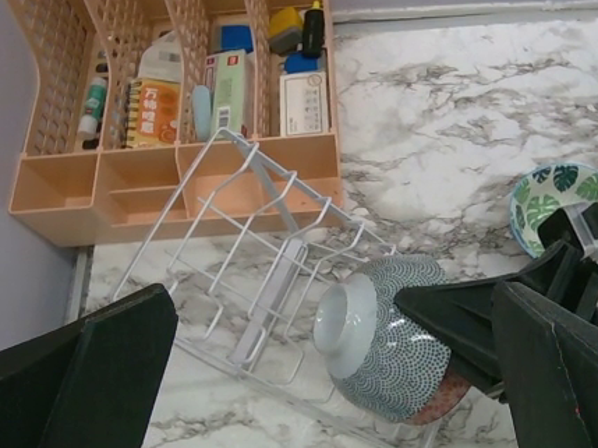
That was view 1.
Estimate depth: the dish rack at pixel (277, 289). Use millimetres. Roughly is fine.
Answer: 579 mm
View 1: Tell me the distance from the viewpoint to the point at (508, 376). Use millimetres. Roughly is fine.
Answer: 132 mm
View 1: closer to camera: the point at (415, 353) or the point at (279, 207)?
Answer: The point at (415, 353)
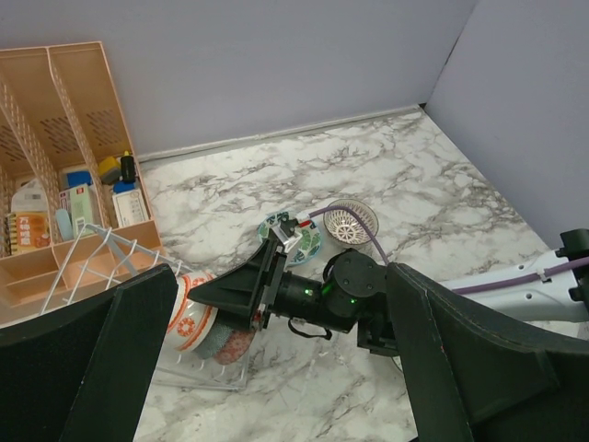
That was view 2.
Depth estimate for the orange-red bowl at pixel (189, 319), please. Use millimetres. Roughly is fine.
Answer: 448 mm
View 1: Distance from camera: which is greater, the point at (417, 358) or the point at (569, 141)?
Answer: The point at (569, 141)
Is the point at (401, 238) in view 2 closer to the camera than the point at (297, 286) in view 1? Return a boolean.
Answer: False
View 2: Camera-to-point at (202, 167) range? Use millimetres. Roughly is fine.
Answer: 839 mm
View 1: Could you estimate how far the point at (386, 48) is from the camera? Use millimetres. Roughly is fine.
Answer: 703 mm
